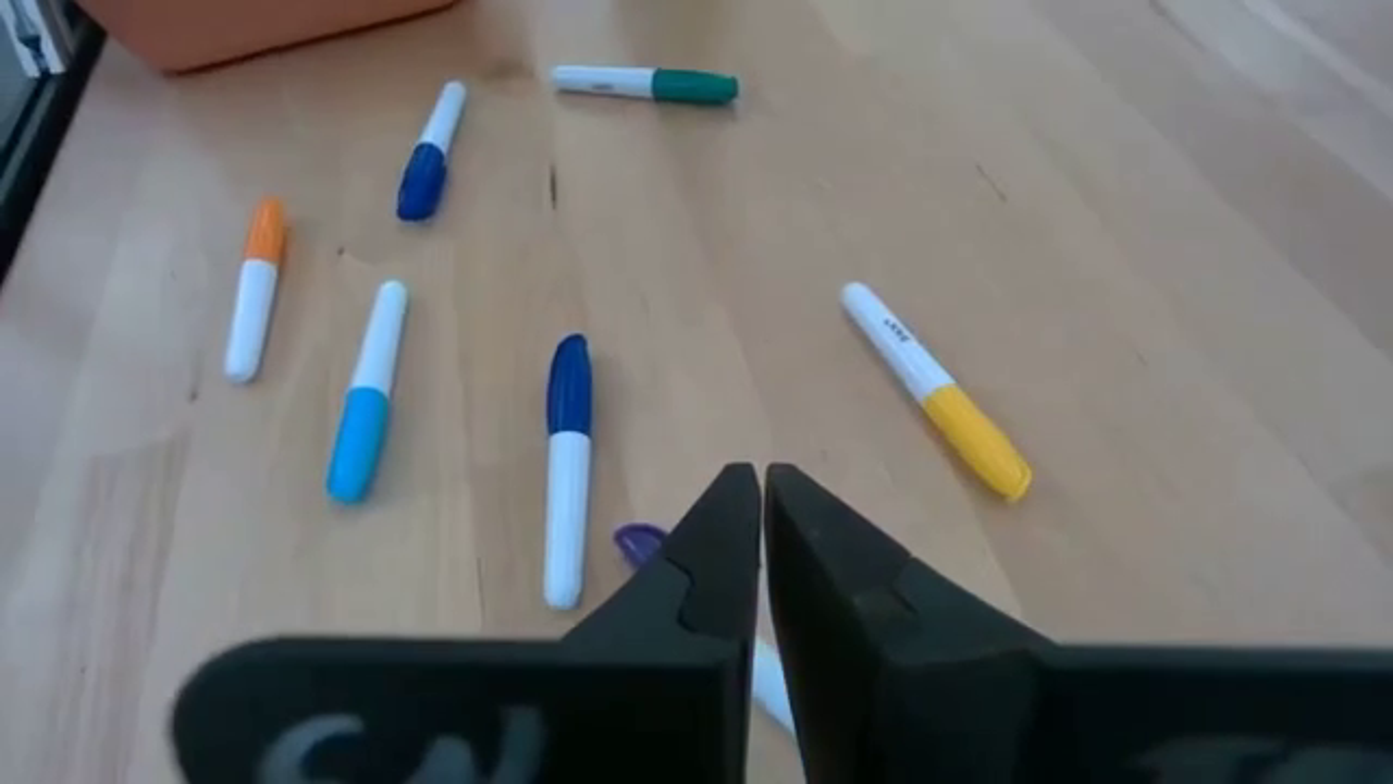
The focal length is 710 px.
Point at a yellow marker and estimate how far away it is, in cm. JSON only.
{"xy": [974, 436], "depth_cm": 20.2}
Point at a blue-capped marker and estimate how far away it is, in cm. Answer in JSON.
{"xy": [569, 384], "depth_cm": 22.4}
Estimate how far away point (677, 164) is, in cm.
29.5
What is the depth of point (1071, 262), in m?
0.249
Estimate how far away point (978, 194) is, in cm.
27.1
